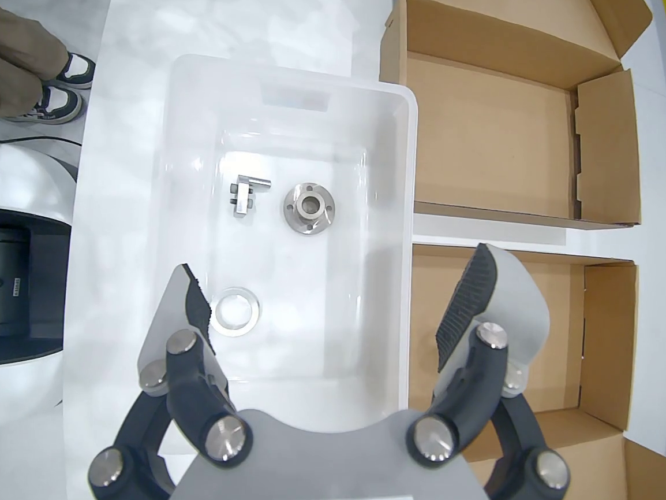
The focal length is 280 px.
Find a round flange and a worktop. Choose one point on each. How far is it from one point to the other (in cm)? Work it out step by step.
Round flange: at (309, 208), depth ≈ 30.4 cm
Worktop: at (306, 16), depth ≈ 32.2 cm
Gap across the image ≈ 23.7 cm
Depth gap = 32.2 − 30.4 = 1.8 cm
Distance = √(gap across the image² + depth gap²) = √(23.7² + 1.8²) = 23.8 cm
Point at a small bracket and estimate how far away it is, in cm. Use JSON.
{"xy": [248, 191], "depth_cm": 28.8}
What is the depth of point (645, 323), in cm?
43.9
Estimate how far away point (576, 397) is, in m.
0.354
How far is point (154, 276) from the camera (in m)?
0.210
